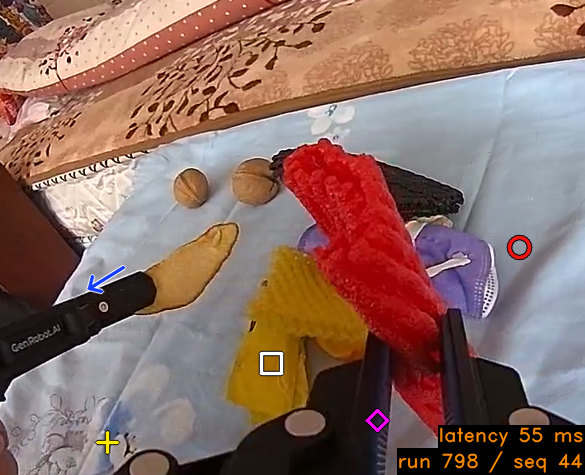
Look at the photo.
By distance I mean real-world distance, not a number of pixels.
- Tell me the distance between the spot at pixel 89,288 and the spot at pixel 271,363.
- 26.7 centimetres
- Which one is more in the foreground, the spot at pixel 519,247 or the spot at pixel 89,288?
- the spot at pixel 519,247
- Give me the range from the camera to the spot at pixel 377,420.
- 8.3 centimetres
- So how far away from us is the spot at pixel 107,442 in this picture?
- 28.9 centimetres
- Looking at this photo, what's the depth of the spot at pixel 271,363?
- 23.3 centimetres
